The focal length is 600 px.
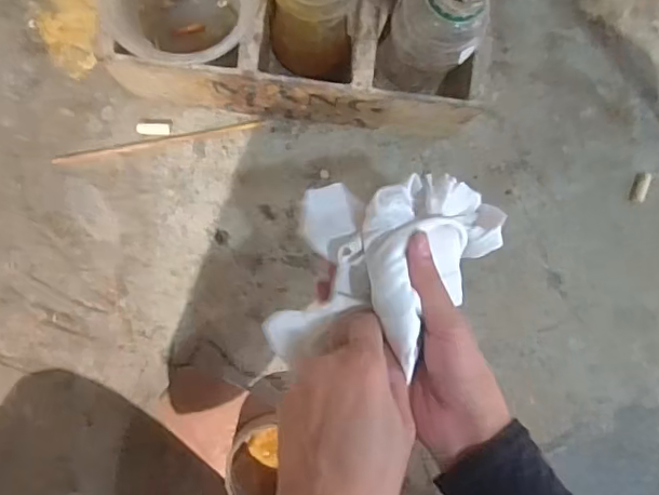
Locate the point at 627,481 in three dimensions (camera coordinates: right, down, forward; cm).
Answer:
(28.7, 22.5, 58.2)

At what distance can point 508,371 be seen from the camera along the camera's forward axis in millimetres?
580

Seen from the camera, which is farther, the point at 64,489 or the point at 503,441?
the point at 64,489

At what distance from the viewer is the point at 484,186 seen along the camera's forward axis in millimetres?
582

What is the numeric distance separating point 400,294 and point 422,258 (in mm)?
28

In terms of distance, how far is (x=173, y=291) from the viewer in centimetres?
56.2

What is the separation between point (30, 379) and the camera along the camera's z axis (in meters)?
0.55

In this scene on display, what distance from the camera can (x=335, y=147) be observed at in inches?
22.72

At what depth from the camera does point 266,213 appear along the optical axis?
56.8 centimetres

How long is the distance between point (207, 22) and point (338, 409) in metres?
0.36

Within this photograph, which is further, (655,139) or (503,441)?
(655,139)

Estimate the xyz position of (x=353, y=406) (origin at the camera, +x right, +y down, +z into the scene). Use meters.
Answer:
(0.013, 0.084, 0.319)

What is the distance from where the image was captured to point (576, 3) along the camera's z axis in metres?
0.60

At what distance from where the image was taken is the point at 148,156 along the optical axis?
56.8 cm

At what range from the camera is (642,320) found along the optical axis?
1.921 feet

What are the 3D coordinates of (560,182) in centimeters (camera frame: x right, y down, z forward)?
(22.8, -6.5, 59.6)

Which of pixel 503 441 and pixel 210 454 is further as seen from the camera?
pixel 210 454

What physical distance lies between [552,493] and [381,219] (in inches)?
7.47

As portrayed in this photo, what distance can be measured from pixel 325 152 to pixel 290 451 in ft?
1.06

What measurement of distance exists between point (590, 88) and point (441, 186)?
281 mm

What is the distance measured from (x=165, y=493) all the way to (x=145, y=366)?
0.374 feet
